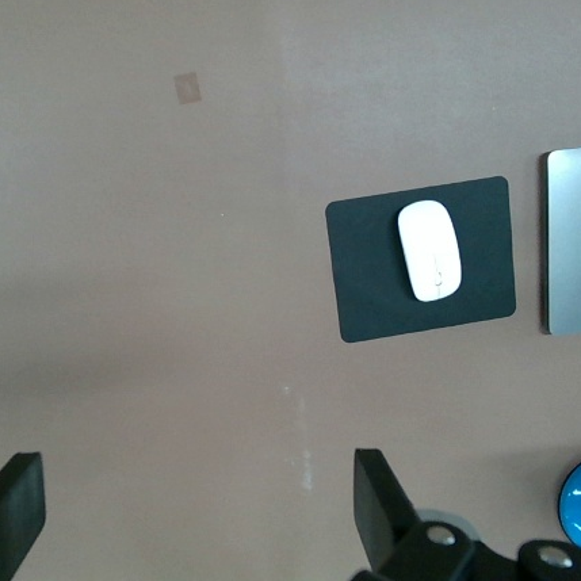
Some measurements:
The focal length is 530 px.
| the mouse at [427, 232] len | 11.0 cm |
